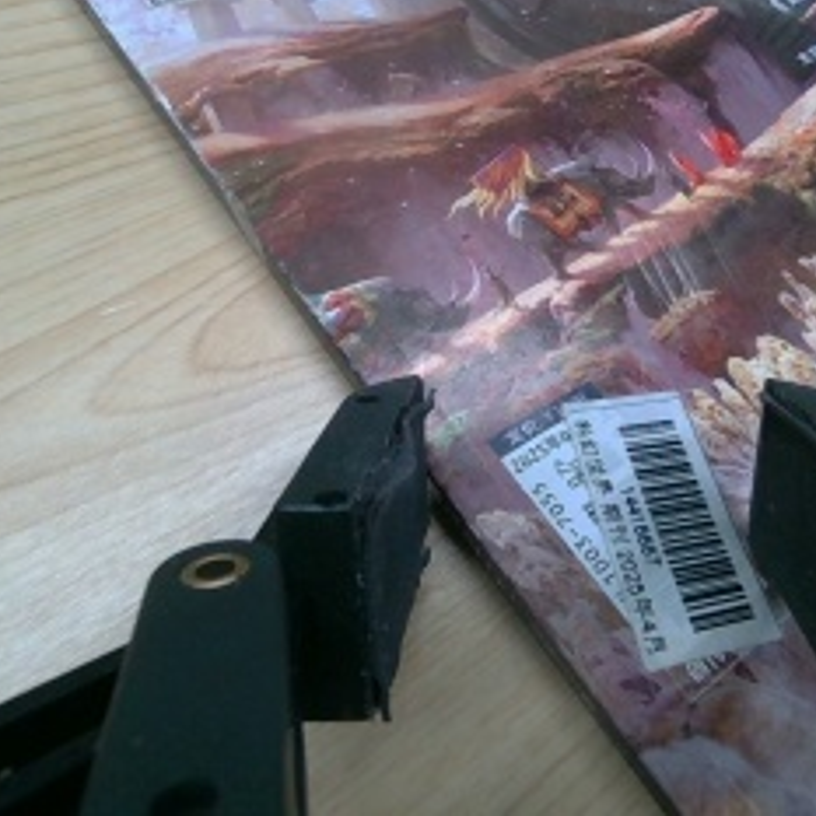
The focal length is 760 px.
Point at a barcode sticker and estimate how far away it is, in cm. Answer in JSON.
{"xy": [691, 597], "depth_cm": 9.0}
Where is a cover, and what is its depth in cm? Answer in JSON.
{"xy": [597, 187], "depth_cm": 13.1}
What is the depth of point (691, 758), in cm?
8.0
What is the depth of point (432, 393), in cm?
9.6
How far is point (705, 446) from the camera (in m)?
0.10
